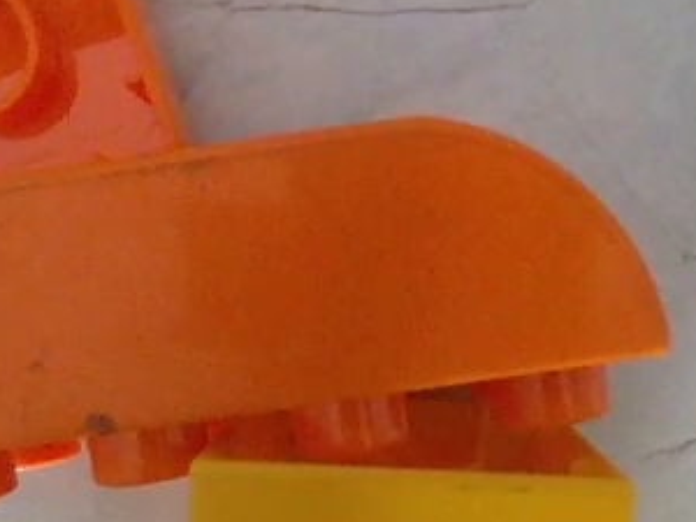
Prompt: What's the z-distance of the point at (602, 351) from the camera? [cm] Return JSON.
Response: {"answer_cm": 6.3}

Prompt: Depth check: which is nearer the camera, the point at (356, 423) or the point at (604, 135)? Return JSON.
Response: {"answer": "point at (356, 423)"}

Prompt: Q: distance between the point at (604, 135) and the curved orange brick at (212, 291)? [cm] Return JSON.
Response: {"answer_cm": 5.0}

